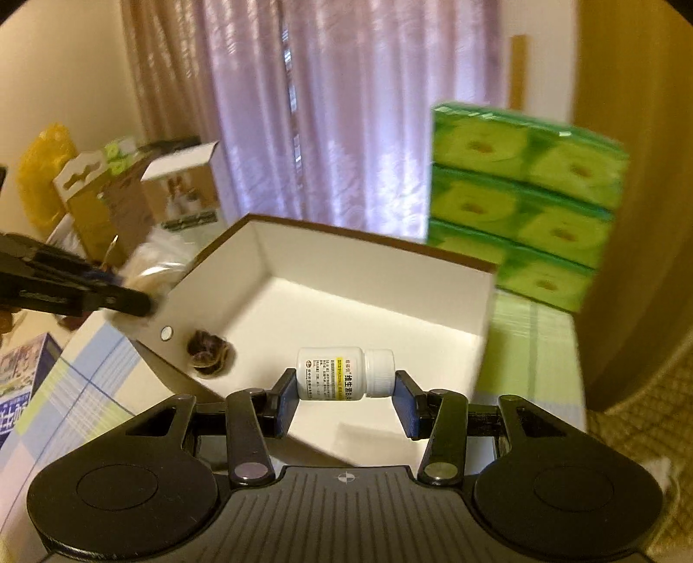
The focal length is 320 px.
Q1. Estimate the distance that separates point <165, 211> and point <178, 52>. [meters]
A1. about 1.31 m

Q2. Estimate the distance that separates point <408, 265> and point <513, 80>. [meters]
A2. about 0.63 m

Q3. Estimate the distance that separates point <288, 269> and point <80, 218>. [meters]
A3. about 1.08 m

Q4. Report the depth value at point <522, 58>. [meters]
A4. about 0.50 m

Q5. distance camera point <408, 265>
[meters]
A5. about 0.37 m

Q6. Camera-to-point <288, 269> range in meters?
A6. about 0.48 m

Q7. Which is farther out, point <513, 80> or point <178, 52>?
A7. point <178, 52>

